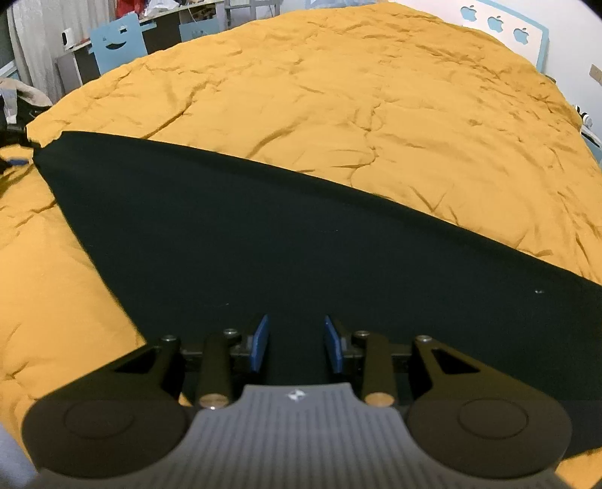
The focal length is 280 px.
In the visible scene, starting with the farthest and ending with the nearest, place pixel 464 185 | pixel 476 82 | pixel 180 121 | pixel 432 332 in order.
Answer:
pixel 476 82
pixel 180 121
pixel 464 185
pixel 432 332

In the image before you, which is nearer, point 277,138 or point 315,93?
point 277,138

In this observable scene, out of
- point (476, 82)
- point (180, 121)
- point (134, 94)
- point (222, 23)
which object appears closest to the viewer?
point (180, 121)

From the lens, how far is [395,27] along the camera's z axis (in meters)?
0.896

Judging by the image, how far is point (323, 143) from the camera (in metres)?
0.351

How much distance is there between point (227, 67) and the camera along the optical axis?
0.586 m

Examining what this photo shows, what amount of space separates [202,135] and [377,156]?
0.811ft

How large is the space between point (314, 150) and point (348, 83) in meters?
0.298

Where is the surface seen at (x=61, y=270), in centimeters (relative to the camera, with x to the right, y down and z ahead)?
(-21.3, 1.8, 18.8)

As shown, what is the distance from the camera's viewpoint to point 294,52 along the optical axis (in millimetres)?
686

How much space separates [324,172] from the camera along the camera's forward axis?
0.311 metres

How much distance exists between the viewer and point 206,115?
1.359ft

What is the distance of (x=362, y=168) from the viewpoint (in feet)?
1.041

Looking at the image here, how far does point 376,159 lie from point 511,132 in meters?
0.384

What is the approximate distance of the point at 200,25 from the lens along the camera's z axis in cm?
140.6

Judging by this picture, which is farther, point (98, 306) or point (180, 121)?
point (180, 121)

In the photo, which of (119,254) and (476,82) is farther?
(476,82)

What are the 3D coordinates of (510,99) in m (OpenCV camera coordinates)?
(0.666, -0.471, 0.592)

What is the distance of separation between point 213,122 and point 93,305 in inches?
13.00

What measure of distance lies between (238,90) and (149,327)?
0.482 metres

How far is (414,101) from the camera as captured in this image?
0.467m

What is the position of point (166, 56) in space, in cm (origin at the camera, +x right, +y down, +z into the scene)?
(-38.8, -57.6, 62.2)

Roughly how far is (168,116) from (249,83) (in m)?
0.186
